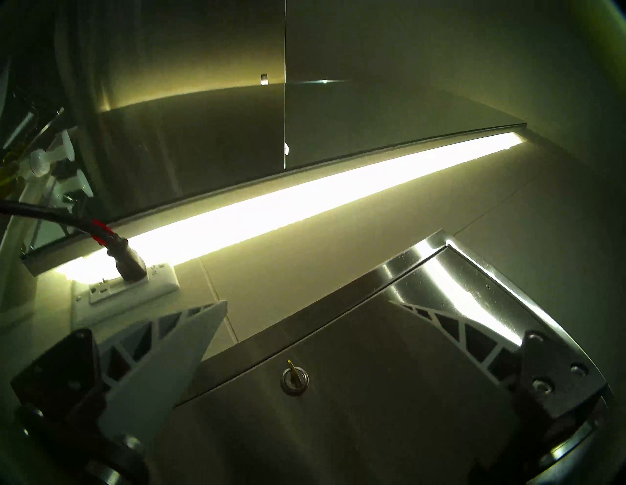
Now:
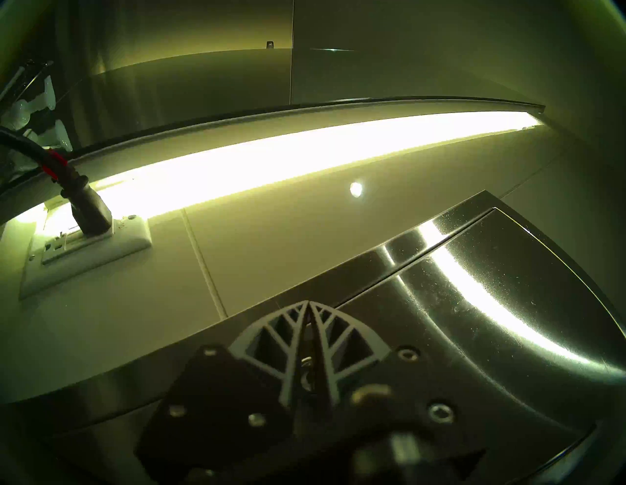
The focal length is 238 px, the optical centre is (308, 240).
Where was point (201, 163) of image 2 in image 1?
[212, 219]
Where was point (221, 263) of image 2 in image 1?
[232, 301]
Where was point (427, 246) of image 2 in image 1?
[383, 283]
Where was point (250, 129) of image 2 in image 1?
[249, 192]
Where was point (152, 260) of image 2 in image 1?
[180, 300]
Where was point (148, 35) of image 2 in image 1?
[149, 71]
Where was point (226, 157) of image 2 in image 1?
[231, 213]
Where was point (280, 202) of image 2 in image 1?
[274, 249]
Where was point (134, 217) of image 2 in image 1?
[163, 266]
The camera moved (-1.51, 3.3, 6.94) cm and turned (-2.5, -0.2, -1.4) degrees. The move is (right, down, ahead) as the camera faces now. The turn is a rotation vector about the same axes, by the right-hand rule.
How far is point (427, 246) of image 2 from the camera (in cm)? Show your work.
Same point in image 1: (383, 283)
Lens distortion: small
Corrected for the turn = (383, 283) rotated by (2.5, 0.2, 1.4) degrees = (382, 274)
Shift in x = 382 - 427 = -45 px
Pixels from centre = 382 - 308 = 74 px
Depth = (focal length · move right - pixels from centre · move ahead) / shift = (238 · (-1.51) - 74 · 6.94) / (-45) = (-359.38 - 513.56) / (-45) = -872.94 / (-45) = 19.4 cm
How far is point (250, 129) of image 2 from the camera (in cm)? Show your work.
Same point in image 1: (249, 192)
Lens distortion: small
Corrected for the turn = (249, 192) rotated by (2.5, 0.2, 1.4) degrees = (251, 180)
Shift in y = 180 - 129 = 51 px
Pixels from centre = 180 - 240 = -60 px
Depth = (focal length · move down - pixels from centre · move ahead) / shift = (238 · 3.3 - (-60) · 6.94) / 51 = (785.4 - (-416.4)) / 51 = 1201.8 / 51 = 23.6 cm
